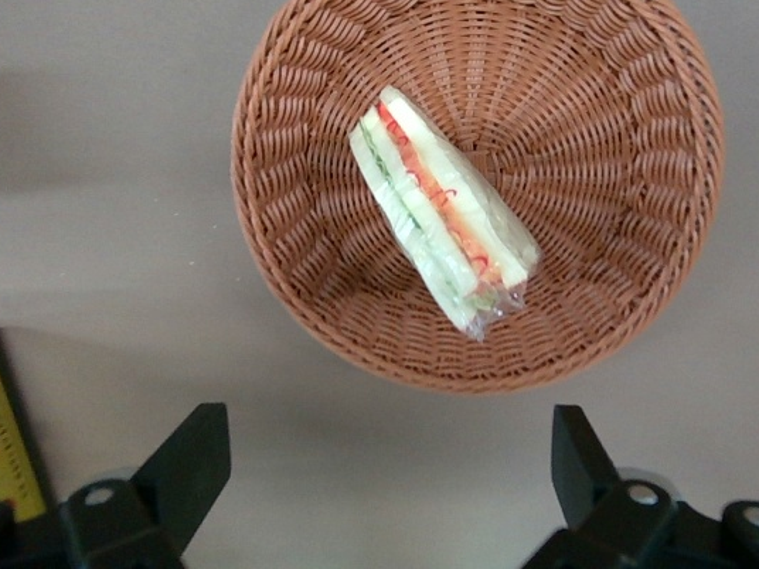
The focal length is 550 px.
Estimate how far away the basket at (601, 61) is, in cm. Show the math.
True size ≈ 28.6 cm
Edges: (231, 152), (722, 152)
Size in the image = 722 − 231 = 491 px
Depth = focal length × true size / size in the image = 550 × 28.6 / 491 = 32.0 cm
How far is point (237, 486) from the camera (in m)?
0.482
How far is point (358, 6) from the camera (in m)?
0.313
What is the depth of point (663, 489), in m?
0.106
